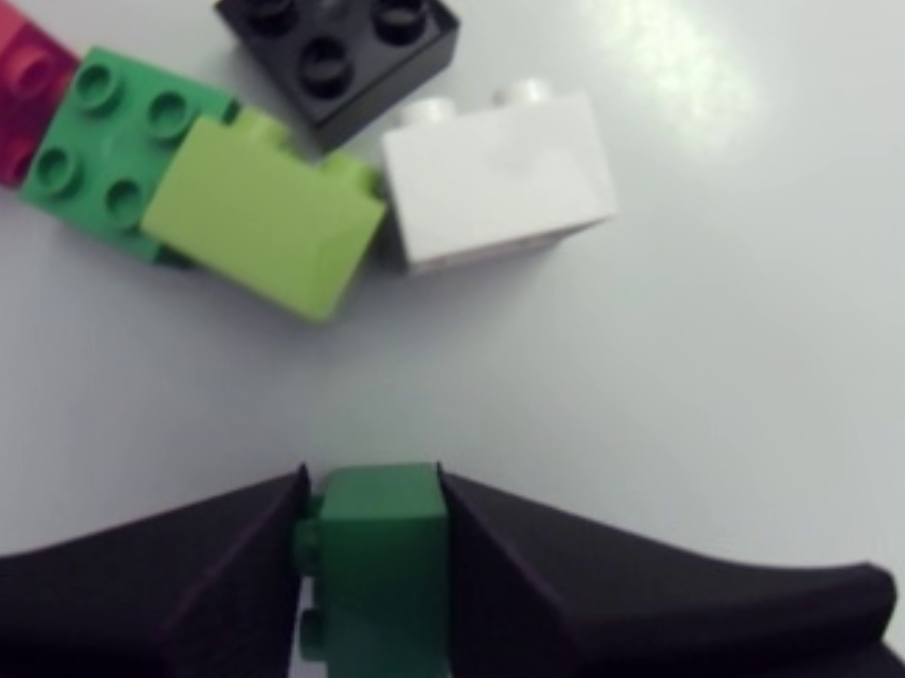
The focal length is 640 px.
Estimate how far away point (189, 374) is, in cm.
12.0
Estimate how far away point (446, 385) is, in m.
0.119
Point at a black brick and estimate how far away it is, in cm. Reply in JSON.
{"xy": [334, 23], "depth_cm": 10.2}
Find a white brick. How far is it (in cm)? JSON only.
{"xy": [500, 180], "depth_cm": 8.7}
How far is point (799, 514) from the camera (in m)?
0.116
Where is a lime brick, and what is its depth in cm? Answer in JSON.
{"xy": [270, 211], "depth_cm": 8.8}
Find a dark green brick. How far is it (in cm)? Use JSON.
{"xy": [382, 606], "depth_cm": 9.0}
